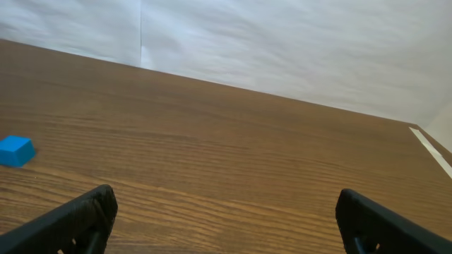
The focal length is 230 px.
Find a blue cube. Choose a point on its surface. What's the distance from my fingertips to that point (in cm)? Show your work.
Where the fingertips would meet: at (225, 200), depth ≈ 9.9 cm
Blue cube: at (15, 149), depth ≈ 27.8 cm
Ahead = object depth − fingertip depth = 27.8 − 9.9 = 17.9 cm
Right of the fingertips ≈ -25.4 cm
Down from the fingertips ≈ -0.6 cm
Straight-line distance = √(ahead² + right² + down²) = √(17.9² + (-25.4)² + (-0.6)²) = 31.1 cm
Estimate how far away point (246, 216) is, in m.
0.292
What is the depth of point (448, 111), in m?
0.634
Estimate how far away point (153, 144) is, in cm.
37.3
